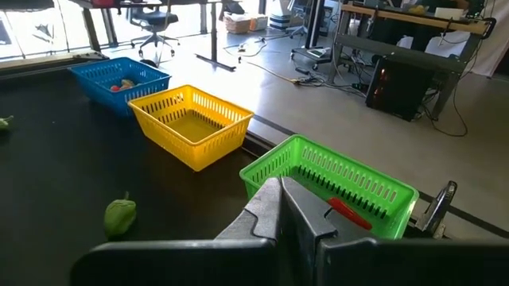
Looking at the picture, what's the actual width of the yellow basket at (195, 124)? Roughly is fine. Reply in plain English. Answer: roughly 17 centimetres
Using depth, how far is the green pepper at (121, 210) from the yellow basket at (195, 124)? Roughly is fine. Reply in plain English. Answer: Around 20 centimetres.
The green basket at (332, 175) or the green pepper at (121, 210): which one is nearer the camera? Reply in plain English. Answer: The green pepper is closest.
